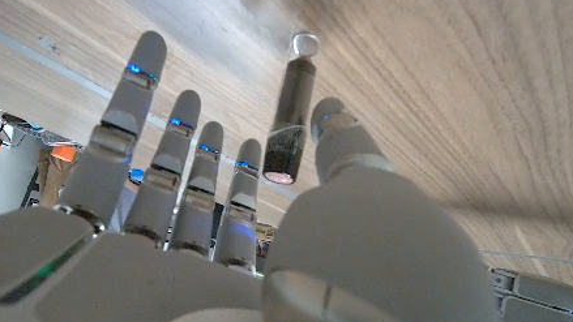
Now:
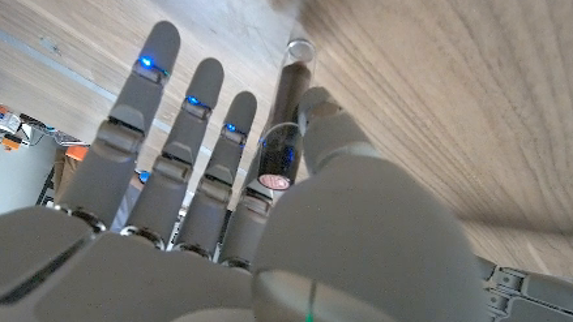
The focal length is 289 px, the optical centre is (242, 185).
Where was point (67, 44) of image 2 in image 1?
[66, 44]
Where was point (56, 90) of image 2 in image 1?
[51, 90]
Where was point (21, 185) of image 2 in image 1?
[4, 188]
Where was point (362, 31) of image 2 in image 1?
[374, 29]
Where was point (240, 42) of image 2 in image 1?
[251, 40]
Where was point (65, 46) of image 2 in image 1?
[65, 45]
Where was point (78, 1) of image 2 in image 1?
[84, 0]
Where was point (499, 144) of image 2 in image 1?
[496, 134]
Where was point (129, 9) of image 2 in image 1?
[138, 8]
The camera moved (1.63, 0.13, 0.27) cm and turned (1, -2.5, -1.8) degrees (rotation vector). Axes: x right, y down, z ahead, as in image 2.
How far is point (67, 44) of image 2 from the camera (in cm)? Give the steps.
Same point in image 1: (66, 44)
Lens distortion: small, but non-square pixels can throw off triangulation
Depth by eye ~ 23.4 cm
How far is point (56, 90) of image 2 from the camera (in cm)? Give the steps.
Same point in image 1: (51, 90)
Lens distortion: small, but non-square pixels can throw off triangulation
Depth by eye ~ 33.0 cm
